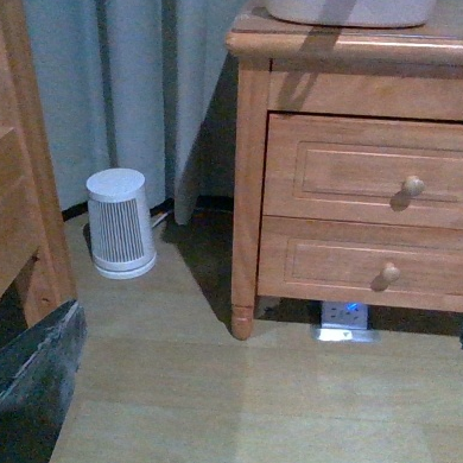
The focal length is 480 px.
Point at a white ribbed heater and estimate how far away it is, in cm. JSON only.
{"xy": [119, 223], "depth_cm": 88.3}
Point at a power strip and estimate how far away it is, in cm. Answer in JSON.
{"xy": [346, 319], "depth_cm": 81.5}
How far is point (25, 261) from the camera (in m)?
0.576
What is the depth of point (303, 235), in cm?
68.1
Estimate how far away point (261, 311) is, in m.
0.865
